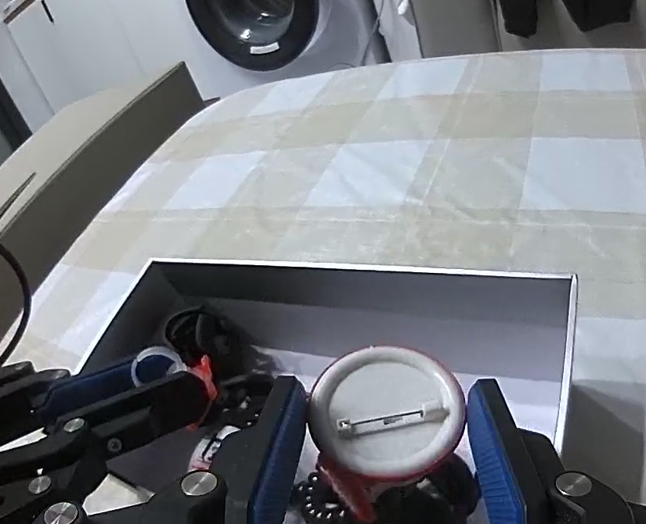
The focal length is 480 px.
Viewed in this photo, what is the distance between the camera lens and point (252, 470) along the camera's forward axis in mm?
84

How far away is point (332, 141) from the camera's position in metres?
0.380

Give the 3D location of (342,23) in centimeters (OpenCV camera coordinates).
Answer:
(3.8, -66.2, 122.3)

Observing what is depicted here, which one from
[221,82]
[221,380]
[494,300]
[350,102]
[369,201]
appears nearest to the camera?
[494,300]

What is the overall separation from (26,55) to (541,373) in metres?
2.588

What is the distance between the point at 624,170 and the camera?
241 mm

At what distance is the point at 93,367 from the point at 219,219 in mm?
183

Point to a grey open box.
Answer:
(563, 348)

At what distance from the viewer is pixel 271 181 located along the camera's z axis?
1.205 ft

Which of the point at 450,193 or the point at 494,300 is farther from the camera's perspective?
the point at 450,193

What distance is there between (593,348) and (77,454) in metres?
0.194

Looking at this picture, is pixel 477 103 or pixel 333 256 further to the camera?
pixel 477 103

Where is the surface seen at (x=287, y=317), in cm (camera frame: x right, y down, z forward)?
(-1.6, 2.4, 20.9)

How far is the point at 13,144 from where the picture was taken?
6.575 feet

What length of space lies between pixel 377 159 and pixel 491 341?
0.201m

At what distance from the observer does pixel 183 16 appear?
1.387 metres

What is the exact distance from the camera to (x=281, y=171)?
0.373m

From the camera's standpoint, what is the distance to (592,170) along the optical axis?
0.250m
